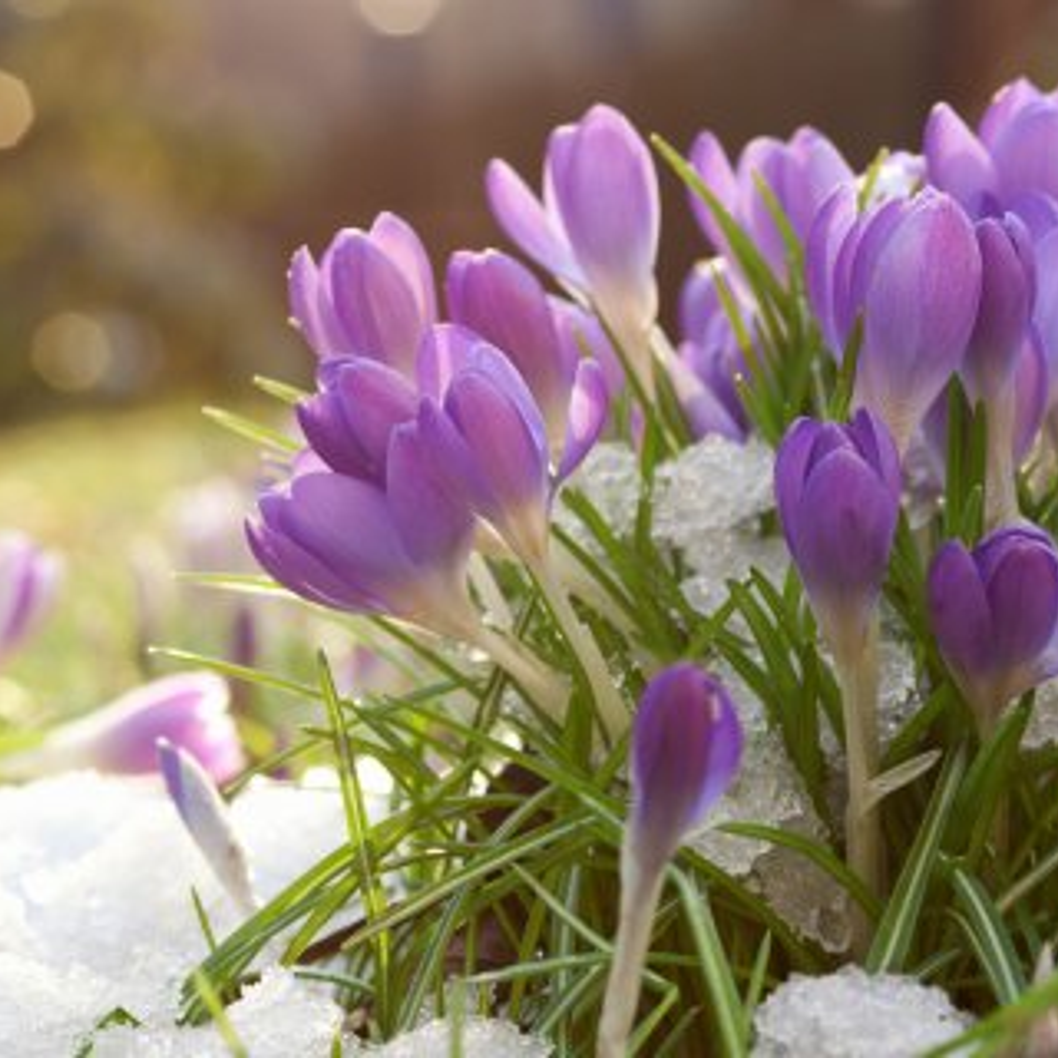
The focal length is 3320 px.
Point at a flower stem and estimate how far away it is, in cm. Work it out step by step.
Position in the image: (861, 752)
Edges: (867, 887), (871, 616)
Apparent size = √((871 − 867)² + (887 − 616)²) = 271 px
True size ≈ 4.1 cm
Distance from the camera = focal length × true size / apparent size = 3320 × 4.1 / 271 = 50.2 cm
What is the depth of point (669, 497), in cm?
58.4
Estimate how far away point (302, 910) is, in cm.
54.4
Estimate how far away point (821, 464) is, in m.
0.471
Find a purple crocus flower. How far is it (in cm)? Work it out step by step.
Position in the image: (897, 299)
Edges: (887, 203), (907, 444)
Apparent size = √((907 − 887)² + (444 − 203)²) = 242 px
True size ≈ 3.6 cm
Distance from the camera = focal length × true size / apparent size = 3320 × 3.6 / 242 = 49.4 cm
